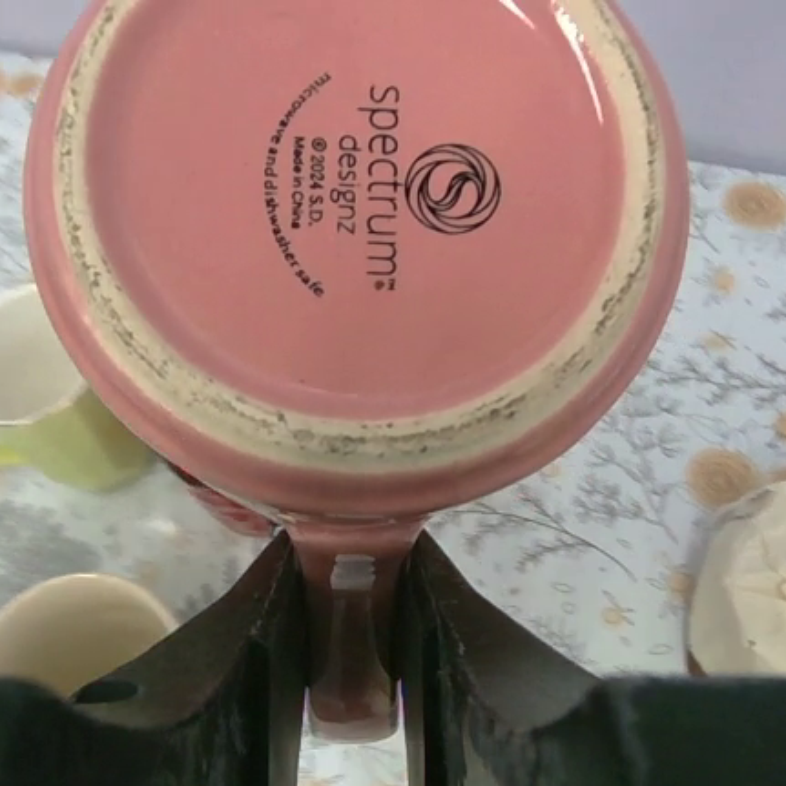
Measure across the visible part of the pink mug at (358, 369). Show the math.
Actual span: about 6.8 cm
Endpoints: (81, 369), (639, 369)
Span in pixels = 639 - 81 = 558 px
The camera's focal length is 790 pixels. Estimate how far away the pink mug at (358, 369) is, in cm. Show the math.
Depth = focal length * actual span / span in pixels = 790 * 6.8 / 558 = 9.6 cm
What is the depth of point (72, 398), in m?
0.380
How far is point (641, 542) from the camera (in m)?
0.437
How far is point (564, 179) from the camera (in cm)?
9.6
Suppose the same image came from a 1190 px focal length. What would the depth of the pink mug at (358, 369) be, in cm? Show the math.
Depth = focal length * actual span / span in pixels = 1190 * 6.8 / 558 = 14.5 cm
